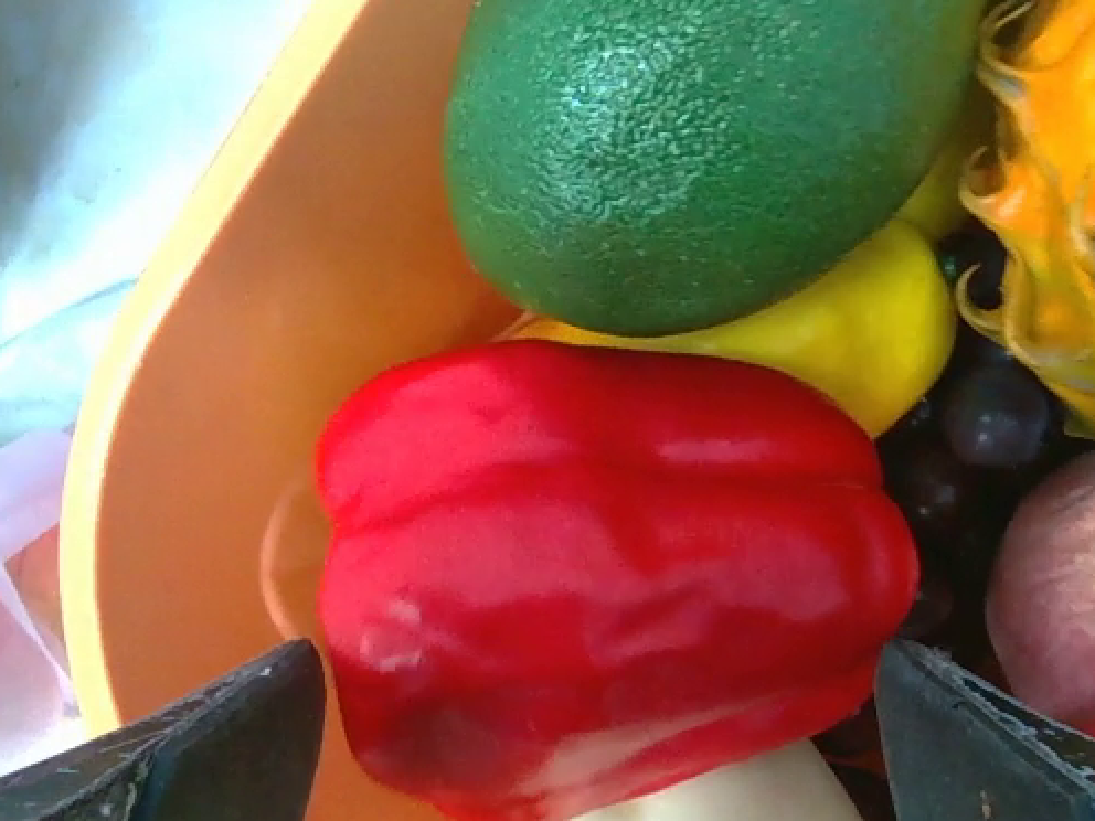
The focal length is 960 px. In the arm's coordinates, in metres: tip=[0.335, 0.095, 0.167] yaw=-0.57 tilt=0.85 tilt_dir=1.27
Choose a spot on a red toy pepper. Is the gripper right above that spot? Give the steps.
Red toy pepper: at (621, 581)
Spot straight below the gripper: (599, 659)
Gap right in the picture ≈ 0.010 m
Gap up in the picture ≈ 0.015 m
Picture right, in the arm's axes = (cos(yaw), sin(yaw)) = (cos(-0.57), sin(-0.57)) = (0.842, -0.540)
Picture up, in the arm's axes = (-sin(yaw), cos(yaw)) = (0.540, 0.842)
Move = gap right × picture right + gap up × picture up = 0.010 × (0.842, -0.540) + 0.015 × (0.540, 0.842) = (0.017, 0.007) m
Goal = tip + move = (0.335, 0.095) + (0.017, 0.007) = (0.352, 0.102) m
Distance to move = √(0.017² + 0.007²) = 0.018 m
Lined up (within 0.02 m)? 0.018 < 0.02, so yes
